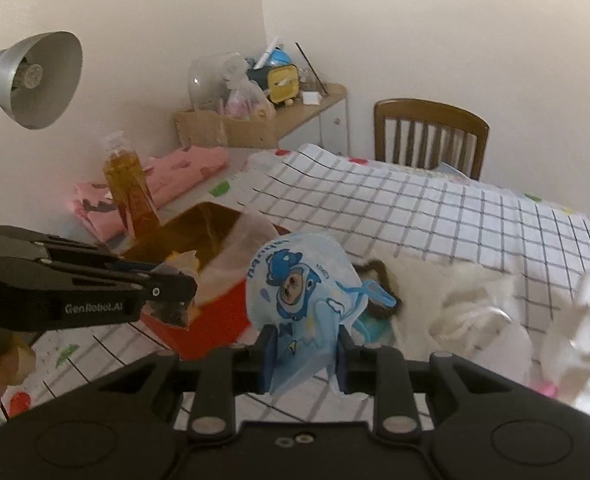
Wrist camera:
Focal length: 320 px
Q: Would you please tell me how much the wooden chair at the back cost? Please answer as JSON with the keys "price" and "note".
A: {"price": null, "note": "I'm sorry, but the chair's price can't be told from this photo."}
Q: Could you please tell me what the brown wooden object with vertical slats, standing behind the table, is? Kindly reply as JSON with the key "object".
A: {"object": "chair"}
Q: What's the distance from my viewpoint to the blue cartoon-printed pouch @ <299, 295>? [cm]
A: 15
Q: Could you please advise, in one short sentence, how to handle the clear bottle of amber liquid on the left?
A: Please grip it gently around its body and keep it upright so that it doesn't spill.
